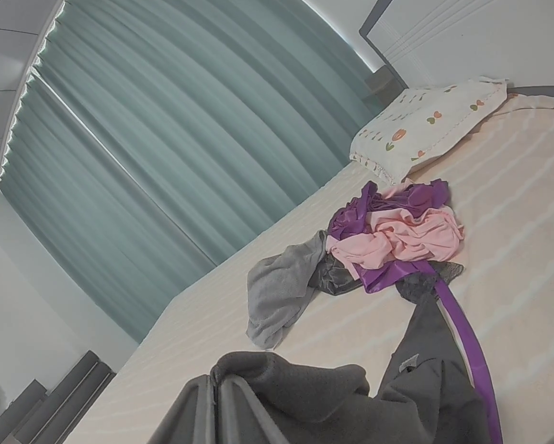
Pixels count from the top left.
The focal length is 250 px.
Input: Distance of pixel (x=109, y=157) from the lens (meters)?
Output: 1.673 meters
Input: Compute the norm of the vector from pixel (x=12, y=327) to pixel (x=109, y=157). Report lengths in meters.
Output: 2.122 meters
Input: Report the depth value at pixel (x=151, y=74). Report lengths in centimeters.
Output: 145.2 centimeters
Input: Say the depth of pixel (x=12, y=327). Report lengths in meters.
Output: 1.457 meters
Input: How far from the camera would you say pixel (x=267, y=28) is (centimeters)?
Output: 135.7 centimeters
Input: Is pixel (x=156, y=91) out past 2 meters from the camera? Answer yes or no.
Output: no
